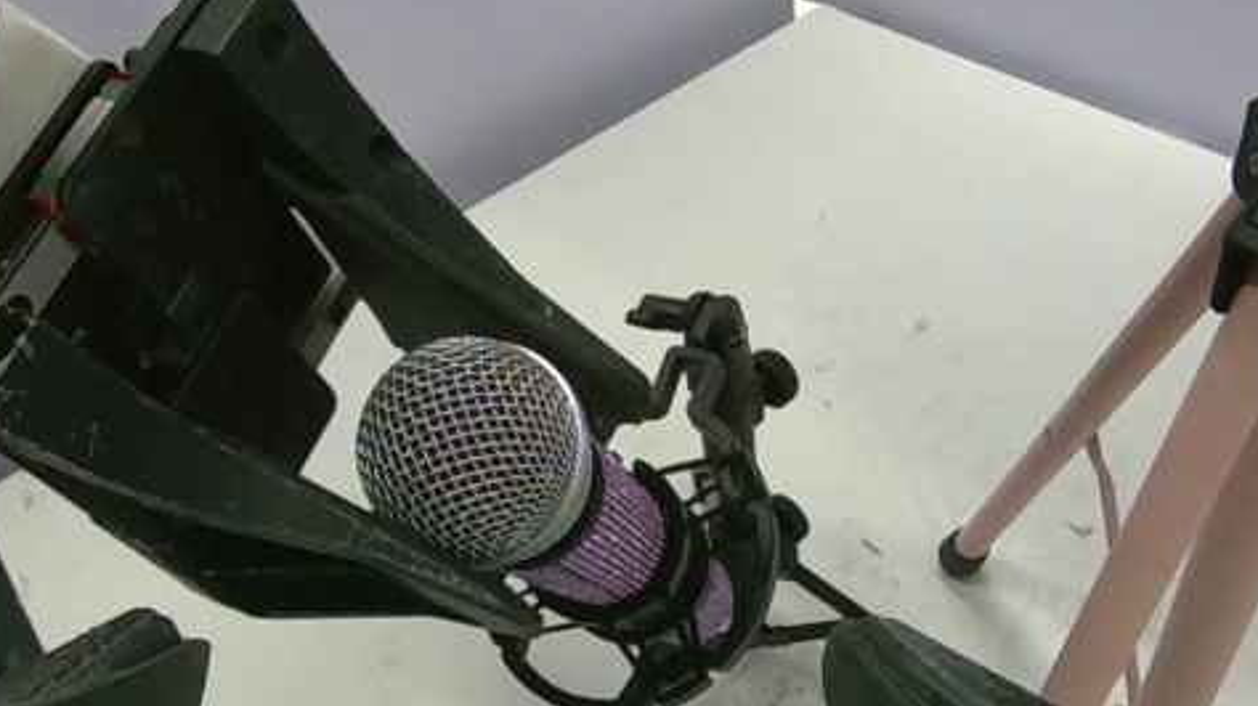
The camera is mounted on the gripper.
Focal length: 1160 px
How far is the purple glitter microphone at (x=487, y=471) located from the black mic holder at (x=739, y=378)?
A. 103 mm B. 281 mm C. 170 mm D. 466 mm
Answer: C
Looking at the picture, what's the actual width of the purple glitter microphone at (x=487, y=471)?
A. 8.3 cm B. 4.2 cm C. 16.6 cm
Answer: B
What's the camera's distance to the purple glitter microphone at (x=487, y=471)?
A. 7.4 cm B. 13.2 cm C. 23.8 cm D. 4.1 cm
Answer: C
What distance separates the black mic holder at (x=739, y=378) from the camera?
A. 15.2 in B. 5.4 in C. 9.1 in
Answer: A
